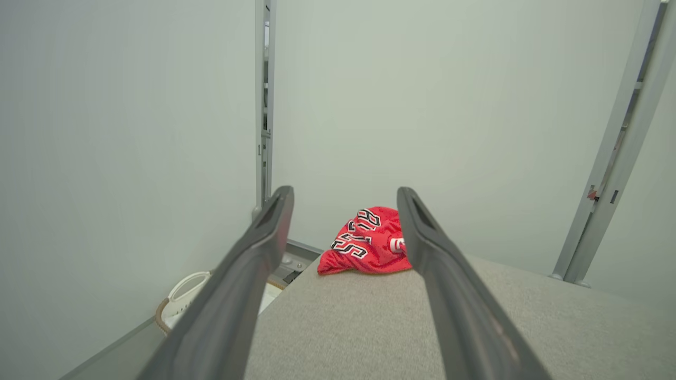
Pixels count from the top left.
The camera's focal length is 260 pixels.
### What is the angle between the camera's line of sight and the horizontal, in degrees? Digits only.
18

